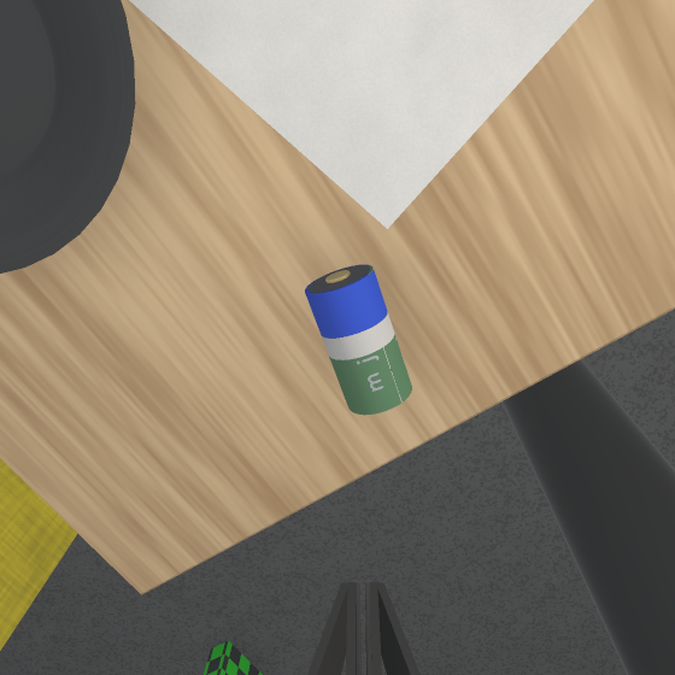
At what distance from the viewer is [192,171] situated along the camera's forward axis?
0.207 meters

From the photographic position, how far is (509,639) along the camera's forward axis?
1.549 metres

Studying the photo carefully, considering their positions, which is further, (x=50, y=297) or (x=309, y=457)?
(x=309, y=457)

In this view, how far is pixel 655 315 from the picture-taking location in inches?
8.66

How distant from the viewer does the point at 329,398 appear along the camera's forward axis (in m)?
0.239

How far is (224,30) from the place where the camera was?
7.43 inches

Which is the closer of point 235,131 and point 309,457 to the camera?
point 235,131

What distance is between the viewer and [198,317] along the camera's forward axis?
228 millimetres

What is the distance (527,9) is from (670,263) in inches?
4.06

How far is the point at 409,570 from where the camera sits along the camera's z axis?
4.831 ft

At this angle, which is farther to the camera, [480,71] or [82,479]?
[82,479]

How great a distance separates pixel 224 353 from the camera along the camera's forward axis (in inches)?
9.20

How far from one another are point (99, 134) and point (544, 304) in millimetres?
169

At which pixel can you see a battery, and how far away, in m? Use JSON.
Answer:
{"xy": [359, 339], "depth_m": 0.201}

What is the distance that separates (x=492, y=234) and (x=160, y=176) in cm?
12.2

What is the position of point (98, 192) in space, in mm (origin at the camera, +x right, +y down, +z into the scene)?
(-80, -49, 194)

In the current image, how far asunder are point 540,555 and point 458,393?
4.541 feet

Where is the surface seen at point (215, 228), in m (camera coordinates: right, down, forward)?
(-0.045, -0.040, 0.214)
